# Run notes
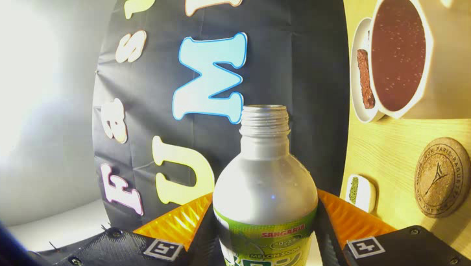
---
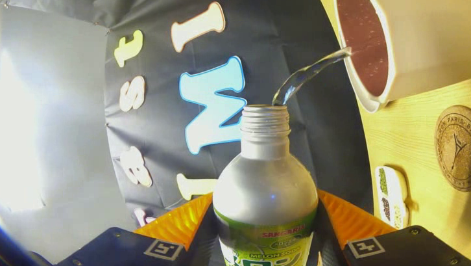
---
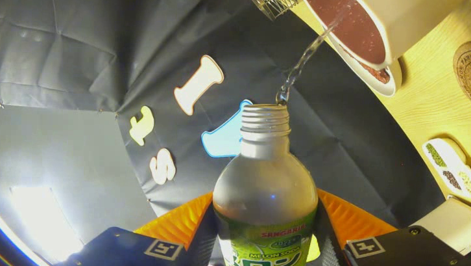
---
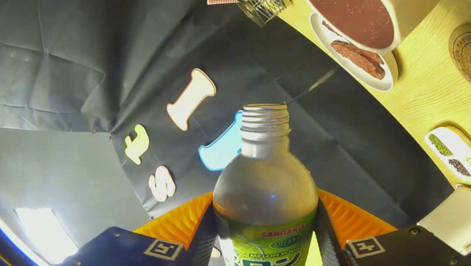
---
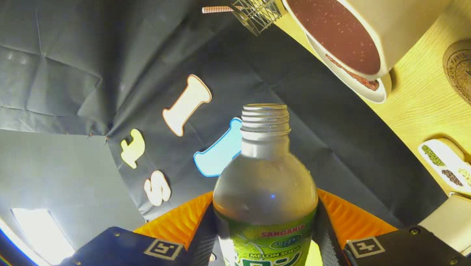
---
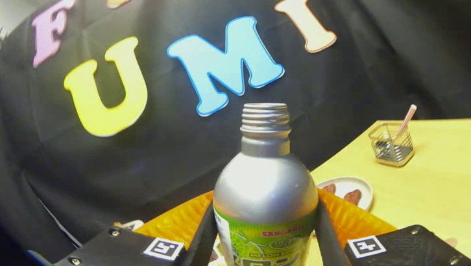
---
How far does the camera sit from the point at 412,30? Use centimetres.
Depth: 52.3 cm.
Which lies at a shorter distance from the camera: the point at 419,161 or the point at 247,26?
It's the point at 419,161.
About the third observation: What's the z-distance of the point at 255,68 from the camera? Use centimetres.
That's 73.2 cm.
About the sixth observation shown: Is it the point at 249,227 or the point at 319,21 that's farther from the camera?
It's the point at 319,21.
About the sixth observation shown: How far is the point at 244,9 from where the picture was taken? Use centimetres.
About 67.2 cm from the camera.
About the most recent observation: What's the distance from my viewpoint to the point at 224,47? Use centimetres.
The depth is 65.8 cm.
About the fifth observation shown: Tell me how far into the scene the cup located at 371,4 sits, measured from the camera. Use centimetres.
It's 5.8 cm away.
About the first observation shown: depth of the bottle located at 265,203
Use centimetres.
The bottle located at 265,203 sits about 10.1 cm away.
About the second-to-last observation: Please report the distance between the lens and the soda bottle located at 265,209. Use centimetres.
Around 10.2 cm.
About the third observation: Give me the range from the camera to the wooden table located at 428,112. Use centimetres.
I'd say 22.9 cm.
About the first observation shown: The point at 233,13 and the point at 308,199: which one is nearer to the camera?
The point at 308,199 sits closer.
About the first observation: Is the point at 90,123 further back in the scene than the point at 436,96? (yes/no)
yes
